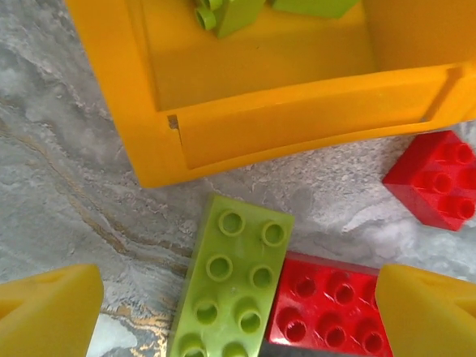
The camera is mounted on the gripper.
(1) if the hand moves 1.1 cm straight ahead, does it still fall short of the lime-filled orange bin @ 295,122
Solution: Yes
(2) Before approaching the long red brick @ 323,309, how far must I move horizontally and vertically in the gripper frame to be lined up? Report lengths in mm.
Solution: The in-plane displacement from the gripper axis to the long red brick @ 323,309 amounts to 33 mm to the right and 31 mm down.
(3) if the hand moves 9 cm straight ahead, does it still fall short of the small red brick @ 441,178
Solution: No
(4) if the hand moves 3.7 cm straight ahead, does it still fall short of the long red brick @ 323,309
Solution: No
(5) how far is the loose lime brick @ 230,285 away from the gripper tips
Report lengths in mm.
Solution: Distance is 23 mm.
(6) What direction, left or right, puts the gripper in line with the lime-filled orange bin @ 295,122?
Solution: For the lime-filled orange bin @ 295,122, it's right.
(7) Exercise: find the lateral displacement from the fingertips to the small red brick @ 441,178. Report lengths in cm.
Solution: Something like 8.5 cm to the right.
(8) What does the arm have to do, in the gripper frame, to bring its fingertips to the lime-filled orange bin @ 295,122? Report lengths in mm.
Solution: Move 17 mm to the right, 41 mm up and 23 mm forward.
